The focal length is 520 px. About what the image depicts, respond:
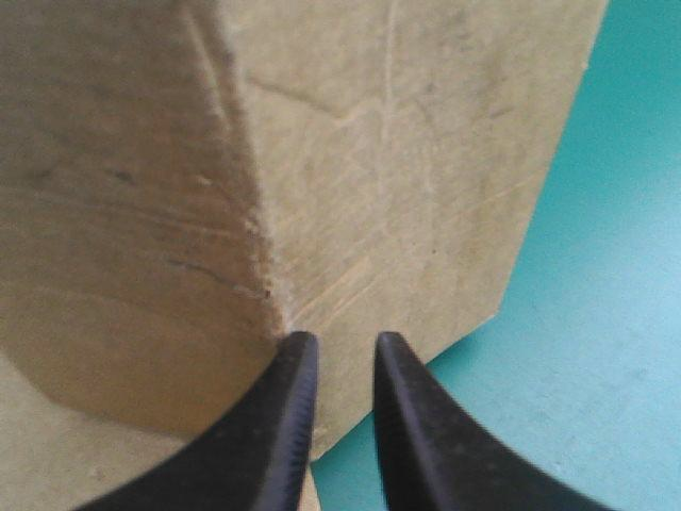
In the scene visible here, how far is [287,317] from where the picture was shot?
11.6 centimetres

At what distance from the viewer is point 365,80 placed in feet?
0.304

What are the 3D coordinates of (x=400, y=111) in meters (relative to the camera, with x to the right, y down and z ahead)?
(0.012, -0.024, 0.105)

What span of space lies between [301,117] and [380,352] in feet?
0.167

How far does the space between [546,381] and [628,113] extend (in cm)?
20.1

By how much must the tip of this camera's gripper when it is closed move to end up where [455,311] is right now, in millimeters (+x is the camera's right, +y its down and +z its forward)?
(43, -2, 77)

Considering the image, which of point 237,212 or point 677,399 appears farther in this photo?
point 677,399

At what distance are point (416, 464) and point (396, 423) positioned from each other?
0.065 ft

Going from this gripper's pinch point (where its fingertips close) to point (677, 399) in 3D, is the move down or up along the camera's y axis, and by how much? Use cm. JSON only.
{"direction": "down", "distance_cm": 3.8}

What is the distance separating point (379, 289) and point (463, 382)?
0.107 m

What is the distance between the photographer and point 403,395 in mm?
90

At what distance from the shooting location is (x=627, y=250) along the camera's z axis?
26.9 cm

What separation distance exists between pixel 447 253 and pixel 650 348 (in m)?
0.136

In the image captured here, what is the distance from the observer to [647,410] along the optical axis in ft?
0.713

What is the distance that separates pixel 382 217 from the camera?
12.2 cm

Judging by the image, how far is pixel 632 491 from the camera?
0.198m

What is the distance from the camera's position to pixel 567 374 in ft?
0.748

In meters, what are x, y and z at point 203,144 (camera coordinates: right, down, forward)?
(-0.021, -0.013, 0.080)

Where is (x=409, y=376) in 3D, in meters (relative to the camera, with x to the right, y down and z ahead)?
(0.013, 0.027, 0.096)

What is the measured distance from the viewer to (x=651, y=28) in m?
0.397

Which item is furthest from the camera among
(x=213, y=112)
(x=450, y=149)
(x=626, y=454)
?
(x=626, y=454)

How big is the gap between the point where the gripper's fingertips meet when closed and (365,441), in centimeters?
10.7

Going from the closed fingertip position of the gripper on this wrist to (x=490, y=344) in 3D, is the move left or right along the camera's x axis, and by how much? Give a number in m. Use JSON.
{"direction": "right", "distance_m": 0.066}

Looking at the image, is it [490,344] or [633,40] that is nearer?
[490,344]

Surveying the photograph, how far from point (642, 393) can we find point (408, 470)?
188 mm

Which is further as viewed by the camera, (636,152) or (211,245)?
(636,152)

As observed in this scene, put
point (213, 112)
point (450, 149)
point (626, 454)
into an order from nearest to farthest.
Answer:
point (213, 112) → point (450, 149) → point (626, 454)
